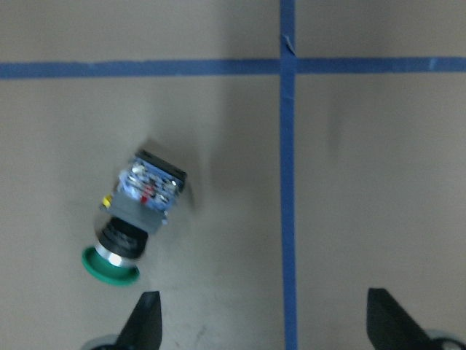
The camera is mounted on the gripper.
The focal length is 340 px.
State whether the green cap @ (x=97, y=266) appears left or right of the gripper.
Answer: left
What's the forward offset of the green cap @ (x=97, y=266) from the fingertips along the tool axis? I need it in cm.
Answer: 4.8 cm
